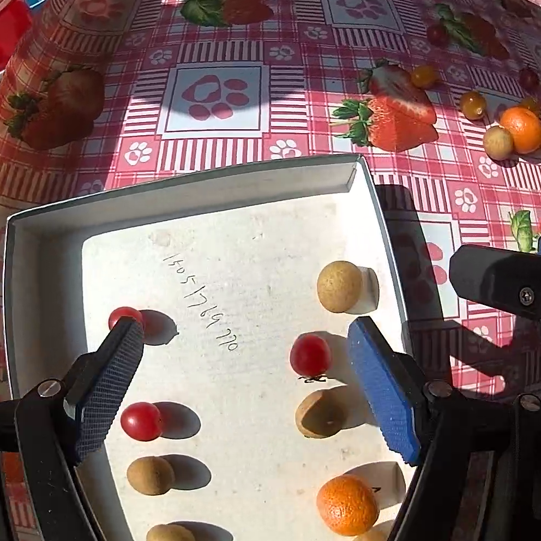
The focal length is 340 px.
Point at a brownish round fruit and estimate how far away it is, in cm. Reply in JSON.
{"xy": [340, 281], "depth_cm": 16.2}
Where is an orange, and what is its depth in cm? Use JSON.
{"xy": [346, 500], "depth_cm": 12.1}
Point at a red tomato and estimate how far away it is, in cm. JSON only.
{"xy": [139, 419], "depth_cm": 14.7}
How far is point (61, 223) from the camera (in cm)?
18.3
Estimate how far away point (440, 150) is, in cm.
20.8
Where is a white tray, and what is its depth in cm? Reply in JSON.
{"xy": [255, 232], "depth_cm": 19.2}
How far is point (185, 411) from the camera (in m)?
0.164
